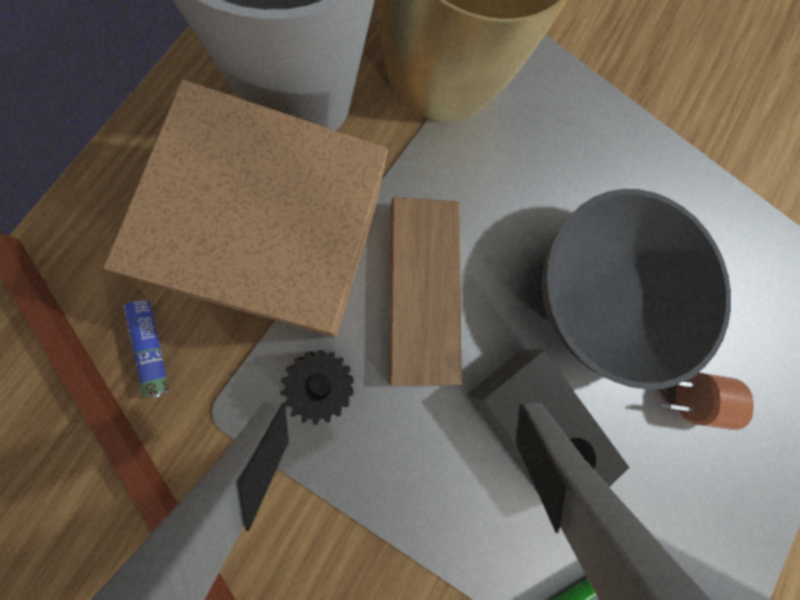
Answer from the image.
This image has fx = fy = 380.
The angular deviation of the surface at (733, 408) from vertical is 85 deg.
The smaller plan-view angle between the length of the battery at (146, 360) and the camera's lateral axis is 74 deg.
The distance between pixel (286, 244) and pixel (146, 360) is 0.09 meters.
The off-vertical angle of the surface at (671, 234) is 27 deg.
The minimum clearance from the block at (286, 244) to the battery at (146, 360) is 0.01 meters.
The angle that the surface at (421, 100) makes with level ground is 80 deg.
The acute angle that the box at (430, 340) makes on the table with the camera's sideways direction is 89 deg.
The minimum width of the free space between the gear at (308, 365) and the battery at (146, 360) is 0.05 meters.
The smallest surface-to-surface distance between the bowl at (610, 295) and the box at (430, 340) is 0.04 meters.
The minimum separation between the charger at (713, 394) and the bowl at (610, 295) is 0.01 meters.
